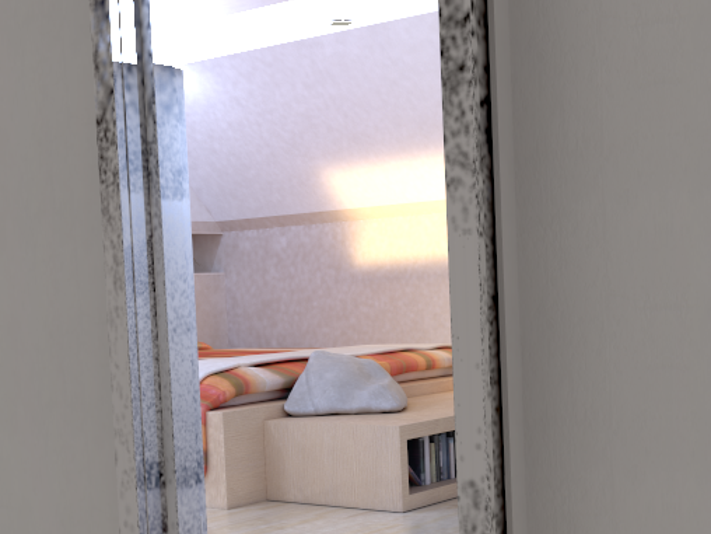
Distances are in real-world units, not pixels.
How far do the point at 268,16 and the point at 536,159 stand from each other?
16.4 ft

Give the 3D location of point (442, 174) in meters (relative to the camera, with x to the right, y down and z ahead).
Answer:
(0.52, -0.54, 7.41)

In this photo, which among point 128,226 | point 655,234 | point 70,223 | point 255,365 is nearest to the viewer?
point 655,234

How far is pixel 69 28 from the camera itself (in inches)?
126

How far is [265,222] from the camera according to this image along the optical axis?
8.53 meters

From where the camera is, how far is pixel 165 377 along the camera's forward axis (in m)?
2.88

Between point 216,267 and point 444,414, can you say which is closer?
point 444,414

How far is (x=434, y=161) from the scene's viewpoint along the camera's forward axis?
737 cm

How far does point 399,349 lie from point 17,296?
8.58 ft

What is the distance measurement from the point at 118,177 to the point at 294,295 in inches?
220

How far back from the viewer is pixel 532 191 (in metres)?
2.37

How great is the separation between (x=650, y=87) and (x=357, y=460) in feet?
8.03

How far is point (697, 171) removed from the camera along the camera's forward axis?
85.0 inches

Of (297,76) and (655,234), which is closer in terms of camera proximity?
(655,234)

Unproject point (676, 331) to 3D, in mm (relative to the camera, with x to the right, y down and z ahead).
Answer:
(569, 114, 2182)

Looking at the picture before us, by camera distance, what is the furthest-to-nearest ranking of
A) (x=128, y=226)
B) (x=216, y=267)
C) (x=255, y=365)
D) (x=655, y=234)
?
1. (x=216, y=267)
2. (x=255, y=365)
3. (x=128, y=226)
4. (x=655, y=234)

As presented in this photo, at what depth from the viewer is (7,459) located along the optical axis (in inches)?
135

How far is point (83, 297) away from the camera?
320 centimetres

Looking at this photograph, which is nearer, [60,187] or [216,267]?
[60,187]

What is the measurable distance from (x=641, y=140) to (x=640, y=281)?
0.25 metres

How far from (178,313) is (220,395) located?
176 centimetres

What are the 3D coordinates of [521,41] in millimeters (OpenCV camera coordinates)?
(314, -423, 2380)

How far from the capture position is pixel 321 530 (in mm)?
4016
